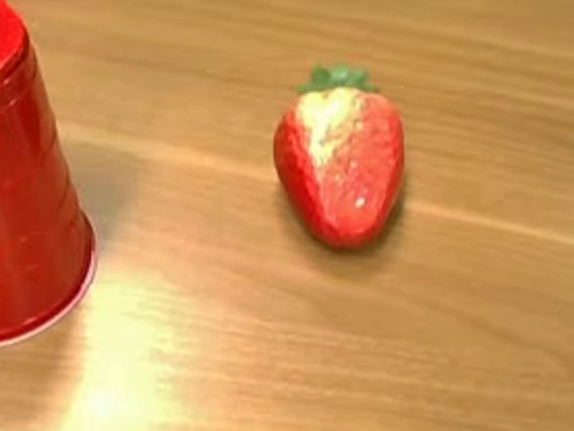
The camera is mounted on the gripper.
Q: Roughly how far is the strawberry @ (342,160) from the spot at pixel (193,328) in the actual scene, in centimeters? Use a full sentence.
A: Between the strawberry @ (342,160) and the spot at pixel (193,328), the distance is 9.7 centimeters.
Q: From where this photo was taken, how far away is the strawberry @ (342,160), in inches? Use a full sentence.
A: The camera is separated from the strawberry @ (342,160) by 13.9 inches.
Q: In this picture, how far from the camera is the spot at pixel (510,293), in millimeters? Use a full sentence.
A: The estimated depth of the spot at pixel (510,293) from the camera is 366 millimeters.
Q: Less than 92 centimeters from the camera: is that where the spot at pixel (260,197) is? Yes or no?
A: yes
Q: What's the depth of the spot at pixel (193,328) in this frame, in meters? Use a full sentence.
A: Seen from the camera, the spot at pixel (193,328) lies at a depth of 0.332 meters.
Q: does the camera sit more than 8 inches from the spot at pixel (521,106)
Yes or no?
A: yes
